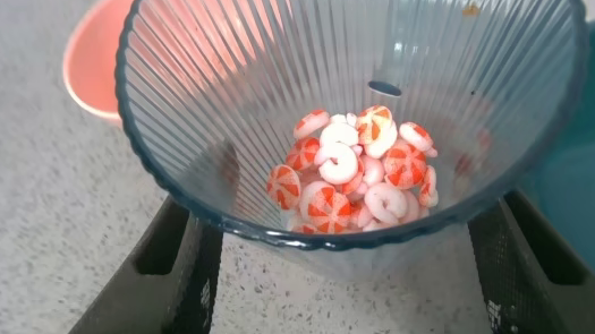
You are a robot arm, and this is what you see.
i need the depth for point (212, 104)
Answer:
Roughly 125 mm.
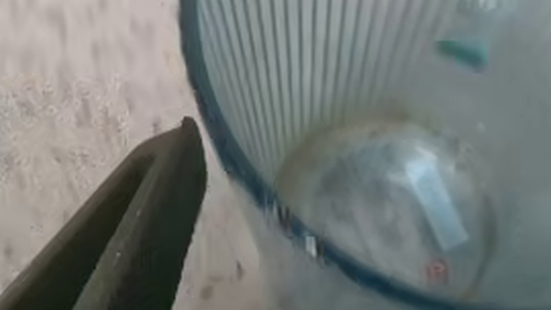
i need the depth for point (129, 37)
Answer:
Roughly 207 mm.
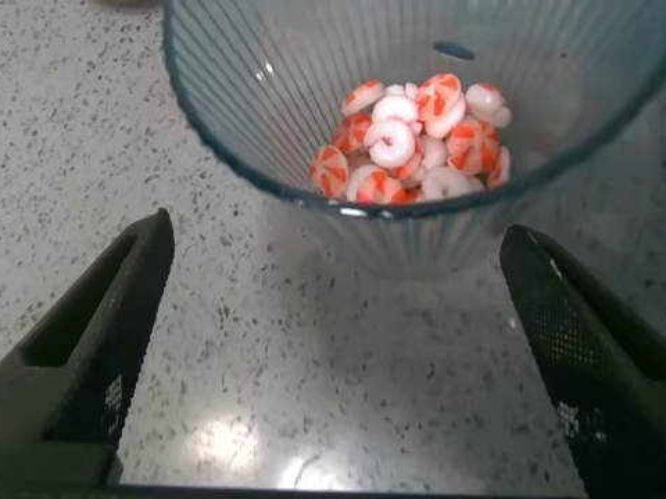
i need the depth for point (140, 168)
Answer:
Roughly 201 mm.
